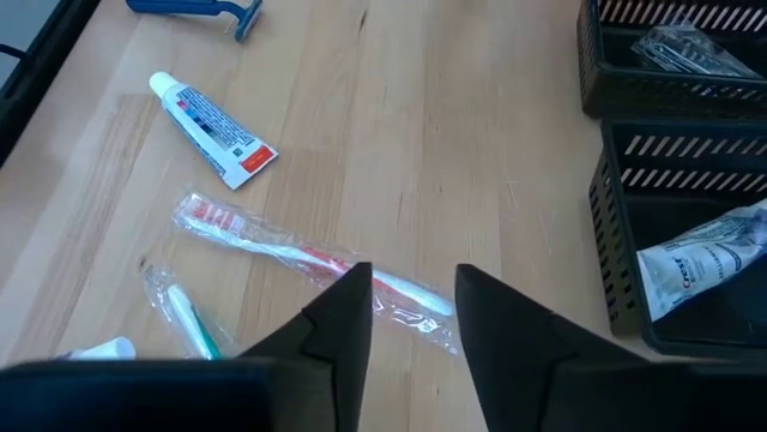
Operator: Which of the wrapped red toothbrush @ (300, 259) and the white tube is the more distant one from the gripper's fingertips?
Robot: white tube
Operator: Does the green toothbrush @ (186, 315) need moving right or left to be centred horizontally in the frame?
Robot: right
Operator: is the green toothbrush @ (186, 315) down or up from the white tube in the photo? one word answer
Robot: down
